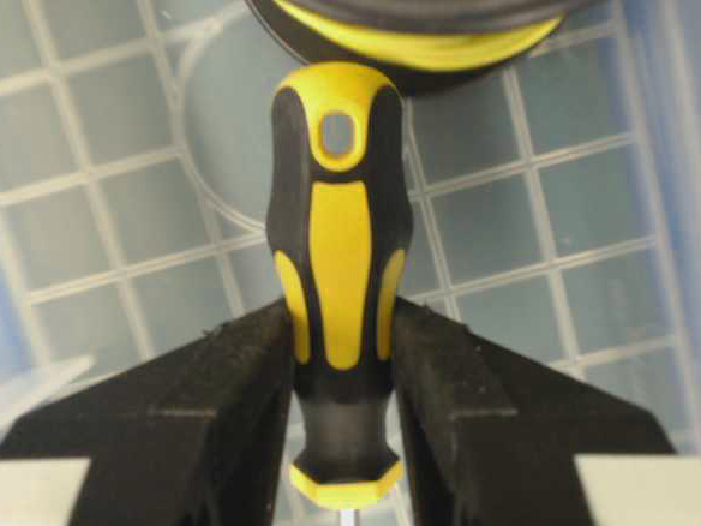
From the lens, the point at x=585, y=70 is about 18.5 cm away.
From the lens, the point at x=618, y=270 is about 19.2 cm away.
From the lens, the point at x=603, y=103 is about 18.6 cm away.
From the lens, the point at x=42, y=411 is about 8.6 cm away.
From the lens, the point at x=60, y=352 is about 21.0 cm away.
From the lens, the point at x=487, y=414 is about 8.8 cm away.
